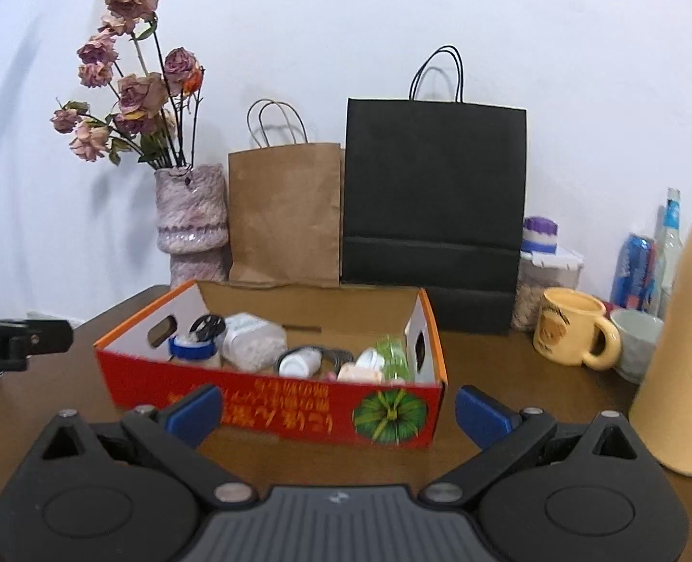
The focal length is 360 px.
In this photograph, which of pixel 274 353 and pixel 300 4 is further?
pixel 300 4

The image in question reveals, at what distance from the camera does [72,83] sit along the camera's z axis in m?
0.637

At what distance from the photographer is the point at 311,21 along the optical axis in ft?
1.701

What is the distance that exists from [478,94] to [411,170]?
21.2 cm

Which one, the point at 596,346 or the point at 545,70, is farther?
the point at 545,70

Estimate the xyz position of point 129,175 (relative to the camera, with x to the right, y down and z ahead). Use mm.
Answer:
(-491, -248, 684)

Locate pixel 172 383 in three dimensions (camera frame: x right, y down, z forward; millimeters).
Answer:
(-154, 89, 281)

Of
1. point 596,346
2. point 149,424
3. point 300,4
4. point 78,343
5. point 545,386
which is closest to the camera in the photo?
point 149,424

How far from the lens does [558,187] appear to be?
525 millimetres

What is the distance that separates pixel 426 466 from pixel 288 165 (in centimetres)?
47.5

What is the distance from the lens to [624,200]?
0.494 m

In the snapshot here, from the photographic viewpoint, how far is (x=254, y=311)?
1.661 feet

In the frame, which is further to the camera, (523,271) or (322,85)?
(322,85)

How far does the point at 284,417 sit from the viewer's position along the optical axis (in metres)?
0.277

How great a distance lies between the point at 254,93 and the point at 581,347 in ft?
2.190

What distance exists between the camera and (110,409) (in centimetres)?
30.3

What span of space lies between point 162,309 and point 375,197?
320 mm

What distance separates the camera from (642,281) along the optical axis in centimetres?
47.3

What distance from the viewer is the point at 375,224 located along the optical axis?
0.497 metres

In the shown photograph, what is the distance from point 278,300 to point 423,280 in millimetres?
207

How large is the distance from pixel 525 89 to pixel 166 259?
786 mm

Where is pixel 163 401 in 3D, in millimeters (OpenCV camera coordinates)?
(-172, 111, 292)

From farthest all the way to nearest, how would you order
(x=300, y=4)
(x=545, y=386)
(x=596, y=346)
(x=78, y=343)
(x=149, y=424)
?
1. (x=300, y=4)
2. (x=78, y=343)
3. (x=596, y=346)
4. (x=545, y=386)
5. (x=149, y=424)
